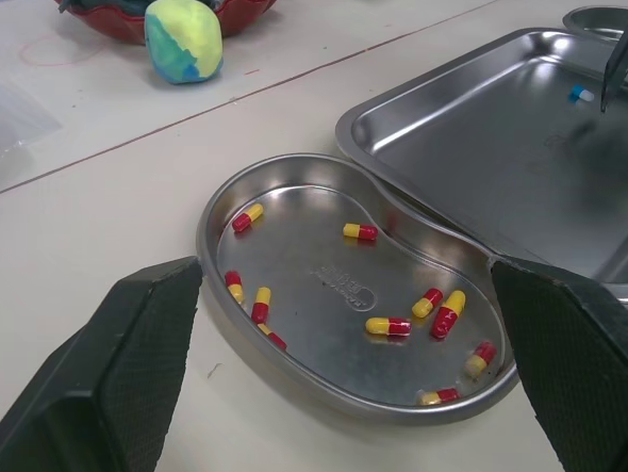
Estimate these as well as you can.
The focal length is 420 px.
**Question:** Is point (598, 112) less than 0.5 meters out from the lens? Write 1 for yes and 0 for no.
**Answer:** 1

**Question:** Tell me how far into the scene point (145, 416) sits, measured from the camera.
**Answer:** 0.069 meters

**Question:** Need depth of point (418, 168) from the camera.
**Answer:** 0.287 meters

**Question:** Can you tell how far point (579, 211) is from the camera?
**Answer:** 0.258 meters

**Question:** What is the distance between point (132, 462) and point (53, 25), measured point to point?
**Answer:** 0.556 meters

**Question:** Depth reading at point (53, 25)?
**Answer:** 0.467 meters

**Question:** i need the depth for point (132, 462)
**Answer:** 0.066 meters

